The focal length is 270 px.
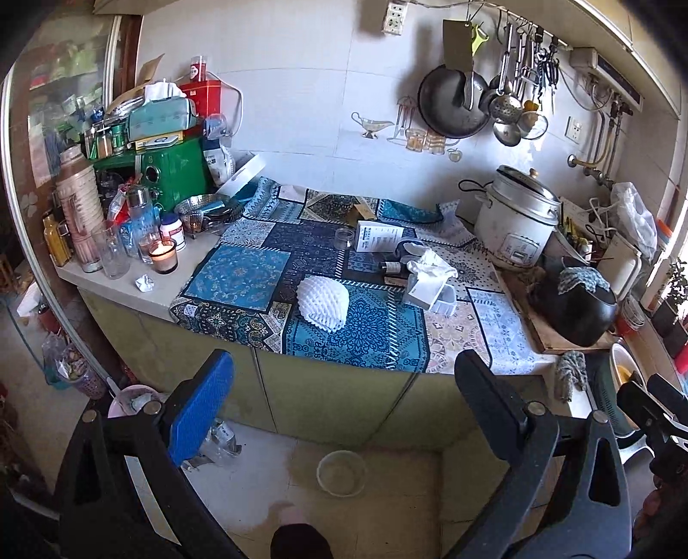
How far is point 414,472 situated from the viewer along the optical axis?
0.829m

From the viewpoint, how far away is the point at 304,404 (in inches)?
25.74

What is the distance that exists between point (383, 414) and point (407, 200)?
26.35 inches

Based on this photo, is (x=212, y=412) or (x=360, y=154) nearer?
(x=212, y=412)

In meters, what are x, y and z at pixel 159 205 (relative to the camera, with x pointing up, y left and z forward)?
(0.196, 0.500, 0.566)

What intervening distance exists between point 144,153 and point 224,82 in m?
0.371

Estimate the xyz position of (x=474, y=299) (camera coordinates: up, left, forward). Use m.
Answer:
(-0.052, -0.305, 0.572)

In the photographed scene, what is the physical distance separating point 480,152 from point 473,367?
2.800ft

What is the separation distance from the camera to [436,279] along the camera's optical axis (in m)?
0.529

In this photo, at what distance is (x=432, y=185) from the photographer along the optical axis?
0.803 metres

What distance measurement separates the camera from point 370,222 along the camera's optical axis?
640 millimetres

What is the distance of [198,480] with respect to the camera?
69.4cm

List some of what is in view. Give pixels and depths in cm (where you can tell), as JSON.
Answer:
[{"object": "bin", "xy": [342, 473], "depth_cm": 77.4}, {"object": "paper scrap", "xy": [145, 283], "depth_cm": 45.0}, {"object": "white foam net", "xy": [324, 308]}]

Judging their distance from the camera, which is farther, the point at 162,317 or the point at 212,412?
the point at 162,317

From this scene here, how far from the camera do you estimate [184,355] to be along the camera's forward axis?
1.870 feet

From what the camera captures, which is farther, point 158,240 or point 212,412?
point 158,240

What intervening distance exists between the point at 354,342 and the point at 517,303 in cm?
44.7

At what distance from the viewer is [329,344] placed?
0.436 metres
